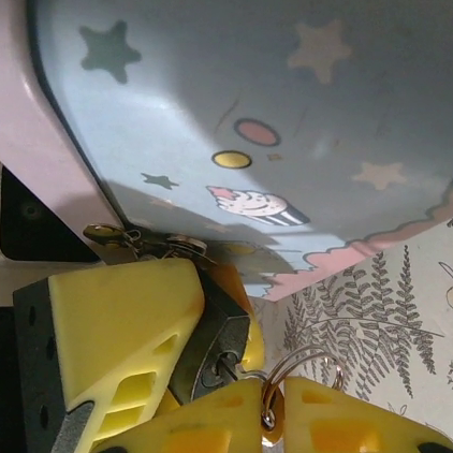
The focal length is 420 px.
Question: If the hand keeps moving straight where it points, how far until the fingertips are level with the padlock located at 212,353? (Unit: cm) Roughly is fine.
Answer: 1 centimeter

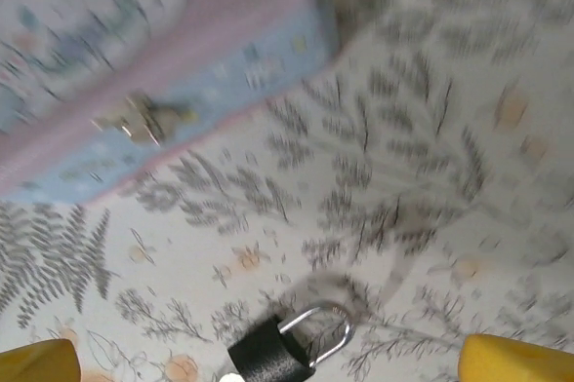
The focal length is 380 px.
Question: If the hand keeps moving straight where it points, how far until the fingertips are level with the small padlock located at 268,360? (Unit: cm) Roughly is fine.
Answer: 6 centimeters

